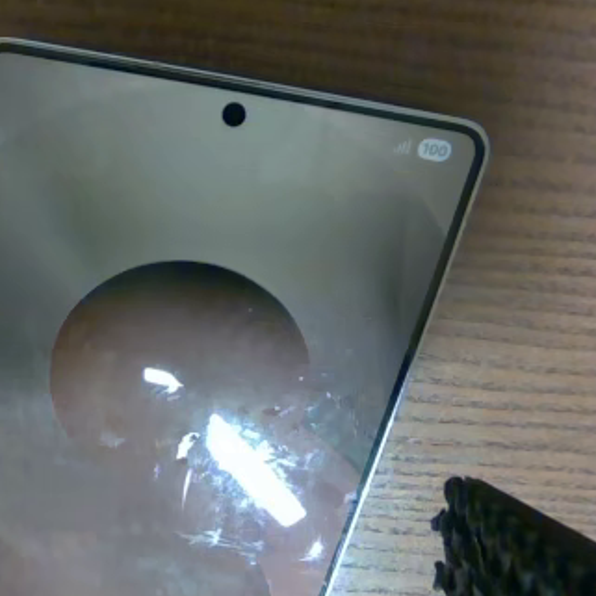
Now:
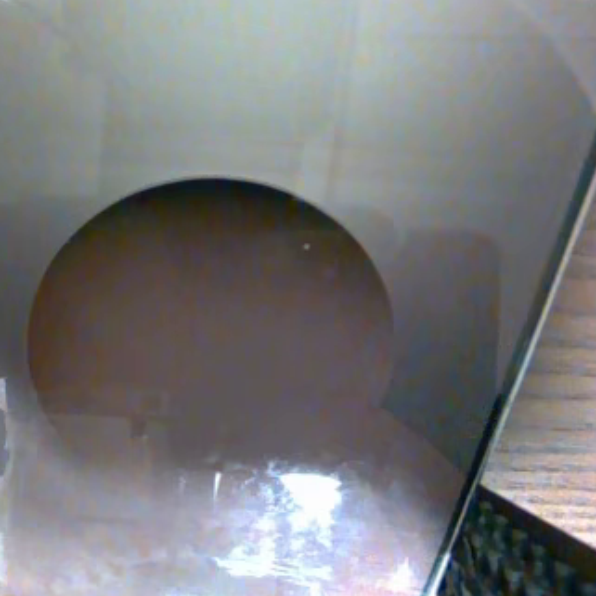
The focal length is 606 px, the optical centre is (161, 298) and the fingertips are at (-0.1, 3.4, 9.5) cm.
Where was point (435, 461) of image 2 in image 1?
[340, 464]
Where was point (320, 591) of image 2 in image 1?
[255, 559]
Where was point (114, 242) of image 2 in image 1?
[115, 300]
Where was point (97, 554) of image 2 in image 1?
[89, 527]
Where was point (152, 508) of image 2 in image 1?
[133, 492]
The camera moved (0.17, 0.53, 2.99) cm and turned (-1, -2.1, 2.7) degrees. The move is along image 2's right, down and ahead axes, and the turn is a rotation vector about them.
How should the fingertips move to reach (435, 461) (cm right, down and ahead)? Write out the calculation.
In image 1: (340, 464)
Lens distortion: small
Without the rotation = (340, 464) rotated by (1, 2.1, -2.7) degrees = (371, 445)
Parallax in x = 371 - 435 = -64 px
Pixels from centre = 371 - 161 = 210 px
Depth = (focal length * move right - pixels from centre * move ahead) / parallax = (606 * 0.17 - 210 * 2.99) / (-64) = (103.02 - 627.9) / (-64) = -524.88 / (-64) = 8.2 cm
Right of the camera = (x - centre x) * depth / focal length = (435 - 161) * 8.2 / 606 = 3.7 cm
Down from the camera = (y - centre y) * depth / focal length = (461 - 298) * 8.2 / 606 = 2.2 cm
Offset = (right, down, depth) - fingertips = (3.7, 2.2, 8.2) - (-0.1, 3.4, 9.5) = (3.8, -1.2, -1.3) cm
Between the fingers? maybe
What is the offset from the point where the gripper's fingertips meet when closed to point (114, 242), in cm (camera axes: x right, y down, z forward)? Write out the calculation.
In image 1: (115, 300)
Lens distortion: small
Without the rotation = (115, 300) rotated by (1, 2.1, -2.7) degrees = (137, 291)
Parallax in y = 291 - 242 = 49 px
Pixels from centre = 291 - 298 = -7 px
Depth = (focal length * move down - pixels from centre * move ahead) / parallax = (606 * 0.53 - (-7) * 2.99) / 49 = (321.18 - (-20.93)) / 49 = 342.11 / 49 = 7.0 cm
Right of the camera = (x - centre x) * depth / focal length = (114 - 161) * 7.0 / 606 = -0.5 cm
Down from the camera = (y - centre y) * depth / focal length = (242 - 298) * 7.0 / 606 = -0.6 cm
Offset = (right, down, depth) - fingertips = (-0.5, -0.6, 7.0) - (-0.1, 3.4, 9.5) = (-0.4, -4.0, -2.5) cm
Between the fingers? no
